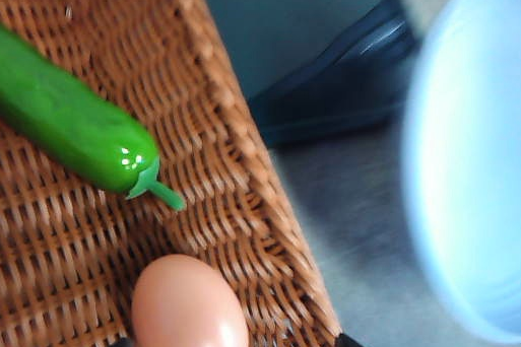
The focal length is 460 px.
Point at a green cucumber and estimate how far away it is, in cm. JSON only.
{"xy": [35, 91], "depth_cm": 17.6}
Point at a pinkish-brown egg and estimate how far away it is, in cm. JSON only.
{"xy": [189, 326], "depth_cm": 17.6}
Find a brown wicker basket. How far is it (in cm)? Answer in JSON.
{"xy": [249, 188], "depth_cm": 19.8}
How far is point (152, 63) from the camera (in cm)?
20.6
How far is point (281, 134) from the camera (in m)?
0.282
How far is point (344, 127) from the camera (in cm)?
31.2
